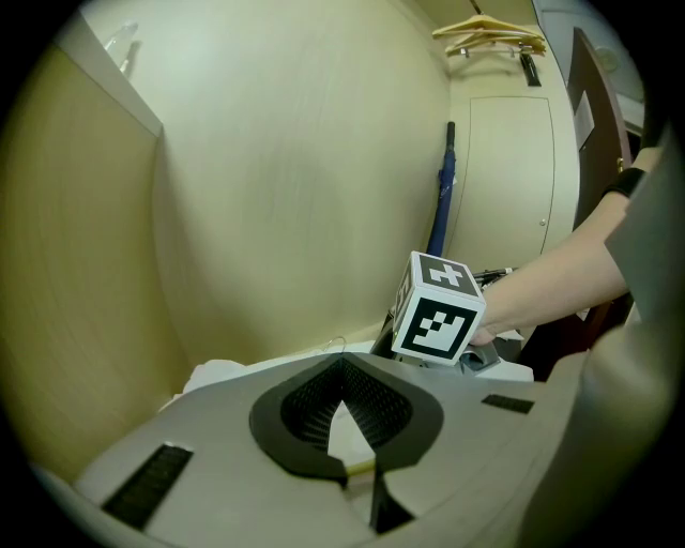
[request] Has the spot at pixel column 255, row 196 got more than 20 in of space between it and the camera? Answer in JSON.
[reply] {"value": false}
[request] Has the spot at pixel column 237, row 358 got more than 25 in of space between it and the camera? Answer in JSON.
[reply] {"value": false}
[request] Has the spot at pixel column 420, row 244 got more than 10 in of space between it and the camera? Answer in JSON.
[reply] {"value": true}
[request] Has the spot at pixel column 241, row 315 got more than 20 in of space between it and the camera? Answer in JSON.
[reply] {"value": false}
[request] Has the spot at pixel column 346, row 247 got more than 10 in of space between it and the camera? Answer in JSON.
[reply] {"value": true}
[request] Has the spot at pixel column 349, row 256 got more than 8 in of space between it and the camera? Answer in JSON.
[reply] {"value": true}
